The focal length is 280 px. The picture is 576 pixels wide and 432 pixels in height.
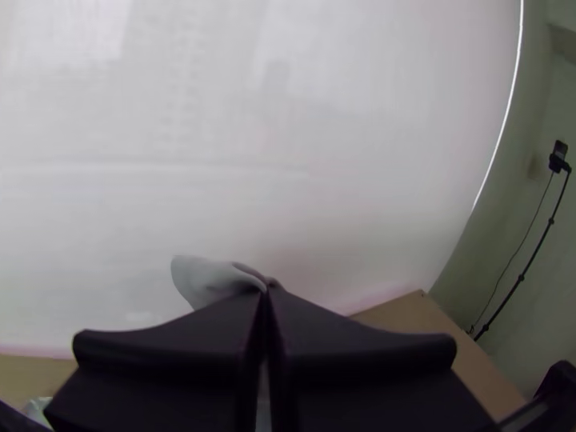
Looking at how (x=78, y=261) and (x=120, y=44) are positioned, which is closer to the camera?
(x=120, y=44)

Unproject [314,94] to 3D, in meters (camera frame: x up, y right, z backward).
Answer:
(0.124, 0.029, -0.264)

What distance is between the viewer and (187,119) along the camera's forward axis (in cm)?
21.3

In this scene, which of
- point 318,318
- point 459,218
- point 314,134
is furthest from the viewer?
point 459,218

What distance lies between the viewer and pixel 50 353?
0.212 metres

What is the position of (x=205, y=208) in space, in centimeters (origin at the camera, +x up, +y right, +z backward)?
(0.8, -8.0, -26.1)

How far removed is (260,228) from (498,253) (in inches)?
53.72

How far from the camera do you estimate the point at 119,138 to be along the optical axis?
7.43 inches

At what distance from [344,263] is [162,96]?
0.345 meters

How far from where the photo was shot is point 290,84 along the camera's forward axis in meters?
0.245

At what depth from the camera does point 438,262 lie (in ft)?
2.280

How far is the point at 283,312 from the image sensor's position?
7.0cm

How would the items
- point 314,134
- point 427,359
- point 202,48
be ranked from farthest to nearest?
point 314,134 > point 202,48 > point 427,359

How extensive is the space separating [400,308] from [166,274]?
0.452 metres

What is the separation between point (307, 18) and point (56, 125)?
0.802 feet

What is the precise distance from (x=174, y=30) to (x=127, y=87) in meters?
0.059

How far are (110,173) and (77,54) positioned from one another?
4.23 inches

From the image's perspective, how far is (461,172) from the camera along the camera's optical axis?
531 millimetres

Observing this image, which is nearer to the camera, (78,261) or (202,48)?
(202,48)

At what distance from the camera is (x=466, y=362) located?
398mm

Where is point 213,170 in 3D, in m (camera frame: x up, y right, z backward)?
(0.042, -0.069, -0.248)

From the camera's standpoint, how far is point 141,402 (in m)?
0.031

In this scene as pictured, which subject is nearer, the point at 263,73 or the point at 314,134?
the point at 263,73
